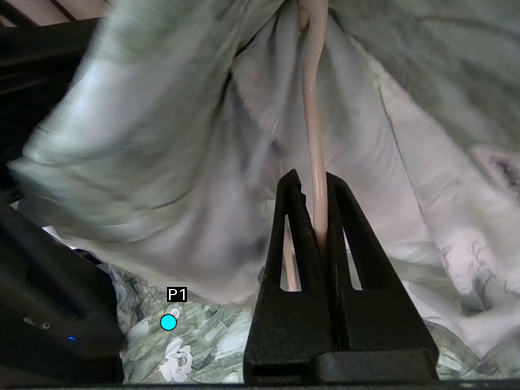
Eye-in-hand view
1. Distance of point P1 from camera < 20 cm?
No.
